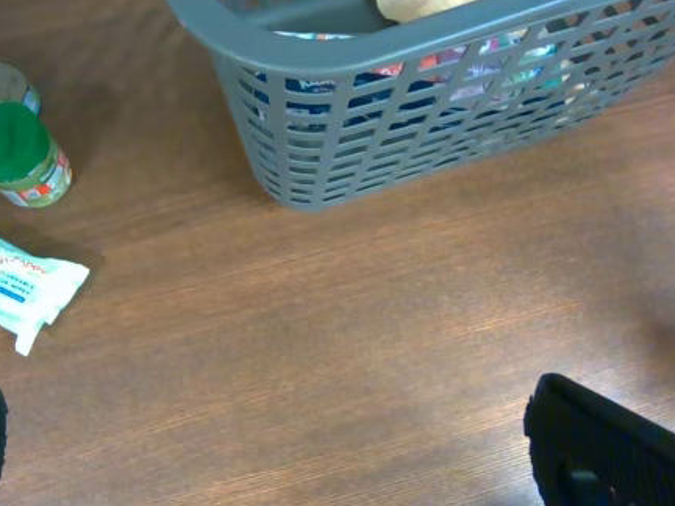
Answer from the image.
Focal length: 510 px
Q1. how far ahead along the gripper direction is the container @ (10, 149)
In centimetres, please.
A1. 32.8 centimeters

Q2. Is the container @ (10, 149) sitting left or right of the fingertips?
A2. left

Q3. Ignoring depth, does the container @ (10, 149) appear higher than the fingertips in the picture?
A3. yes

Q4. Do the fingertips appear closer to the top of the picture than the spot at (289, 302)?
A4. no

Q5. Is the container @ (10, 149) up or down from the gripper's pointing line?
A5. down

